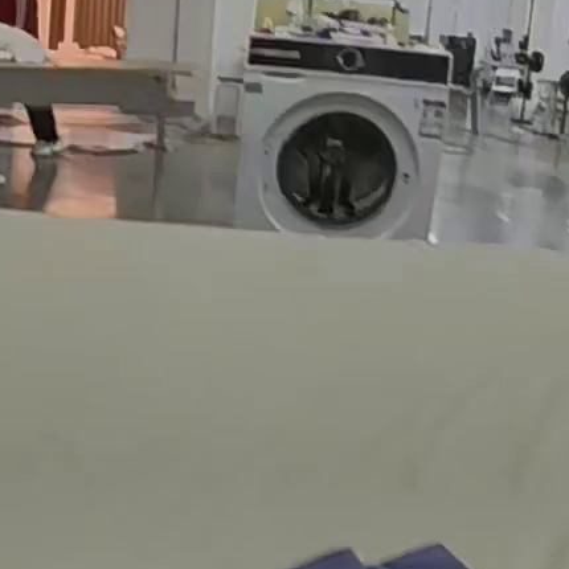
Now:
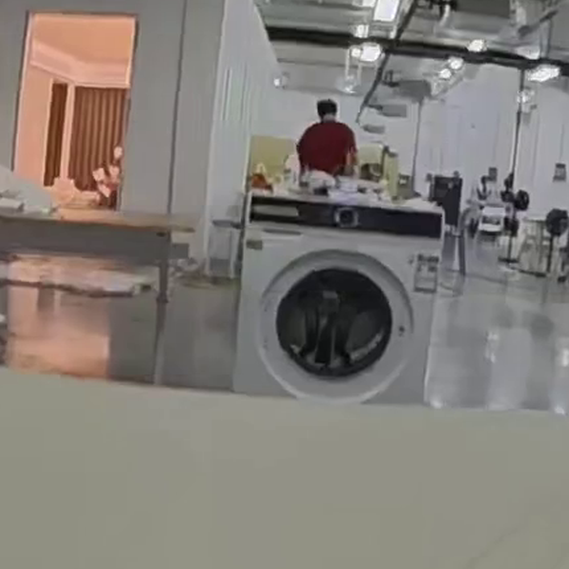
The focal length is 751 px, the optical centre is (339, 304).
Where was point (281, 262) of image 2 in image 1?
[282, 105]
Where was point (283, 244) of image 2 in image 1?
[285, 87]
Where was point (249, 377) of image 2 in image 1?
[249, 220]
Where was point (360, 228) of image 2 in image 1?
[364, 70]
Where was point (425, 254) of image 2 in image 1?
[431, 98]
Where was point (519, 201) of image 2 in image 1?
[533, 62]
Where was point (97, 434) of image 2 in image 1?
[70, 266]
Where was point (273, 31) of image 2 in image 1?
out of view
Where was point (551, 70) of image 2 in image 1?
out of view
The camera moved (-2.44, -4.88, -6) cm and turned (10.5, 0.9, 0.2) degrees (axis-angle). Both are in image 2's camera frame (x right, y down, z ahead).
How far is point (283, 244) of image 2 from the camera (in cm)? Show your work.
Match in image 1: (285, 87)
Lens distortion: too large to triangulate
Depth by eye ~ 219.4 cm
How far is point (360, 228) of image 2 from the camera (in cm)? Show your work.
Match in image 1: (364, 70)
Lens distortion: too large to triangulate
Depth by eye ~ 219.5 cm
